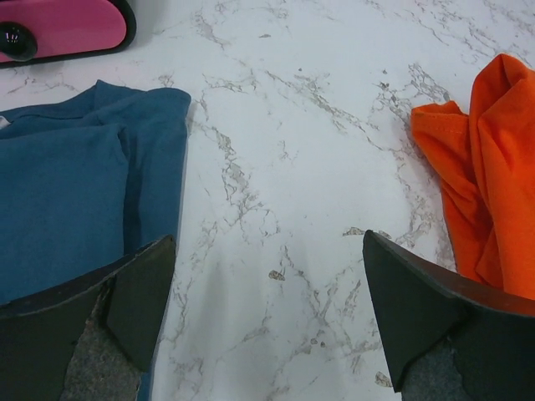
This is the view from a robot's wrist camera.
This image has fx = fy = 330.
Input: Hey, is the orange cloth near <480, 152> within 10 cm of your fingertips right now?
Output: No.
